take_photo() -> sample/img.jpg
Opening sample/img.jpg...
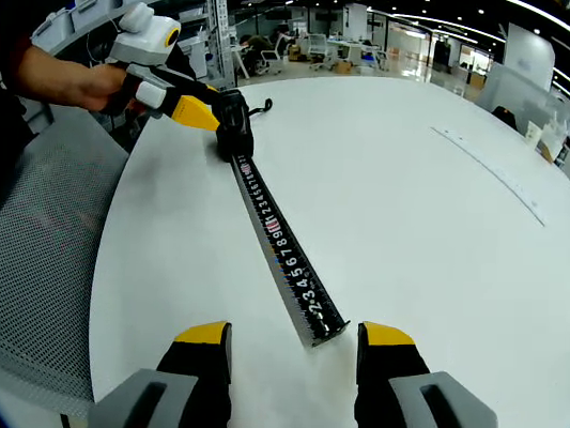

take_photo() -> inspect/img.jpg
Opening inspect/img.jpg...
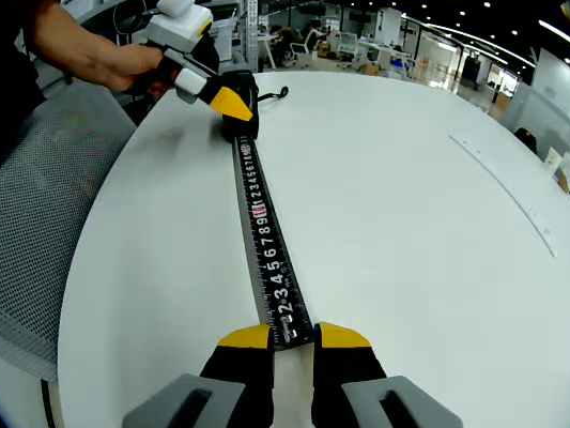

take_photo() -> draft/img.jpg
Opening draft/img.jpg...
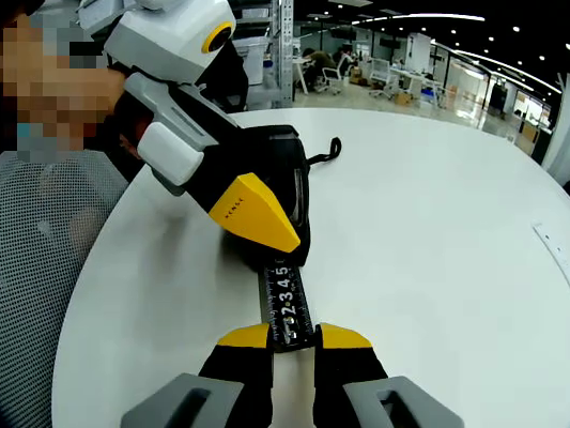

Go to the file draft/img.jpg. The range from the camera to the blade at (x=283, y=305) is 0.120 m.
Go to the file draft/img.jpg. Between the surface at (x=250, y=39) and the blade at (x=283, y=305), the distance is 1.039 m.
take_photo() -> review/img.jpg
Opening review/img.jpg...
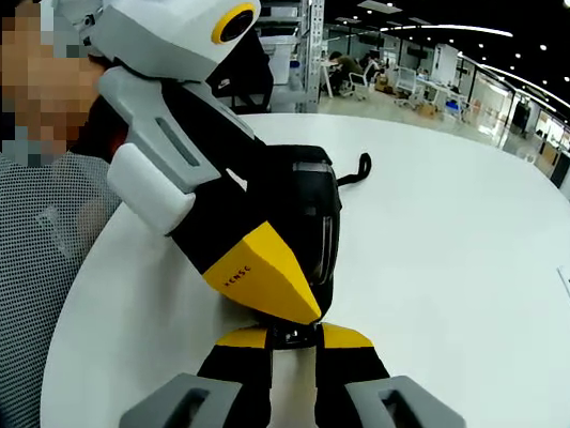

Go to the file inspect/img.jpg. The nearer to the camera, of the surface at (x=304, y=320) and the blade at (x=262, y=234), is the surface at (x=304, y=320).
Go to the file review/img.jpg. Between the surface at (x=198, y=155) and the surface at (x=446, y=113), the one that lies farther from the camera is the surface at (x=446, y=113).
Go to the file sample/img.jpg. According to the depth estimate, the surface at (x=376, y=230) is 0.191 m from the camera.
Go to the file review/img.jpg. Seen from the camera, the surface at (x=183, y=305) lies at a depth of 0.134 m.
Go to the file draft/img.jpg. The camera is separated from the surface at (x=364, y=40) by 4.034 m.
